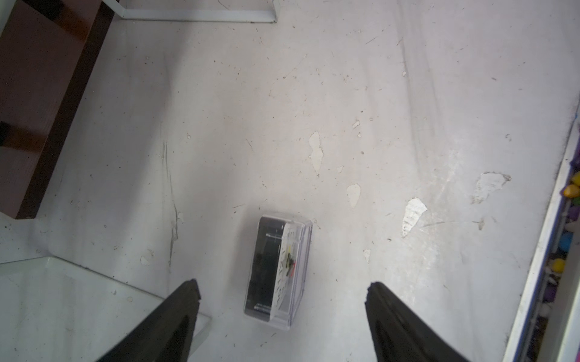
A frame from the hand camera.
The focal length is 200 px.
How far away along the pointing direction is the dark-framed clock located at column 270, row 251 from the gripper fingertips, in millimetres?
28 millimetres from the fingertips.

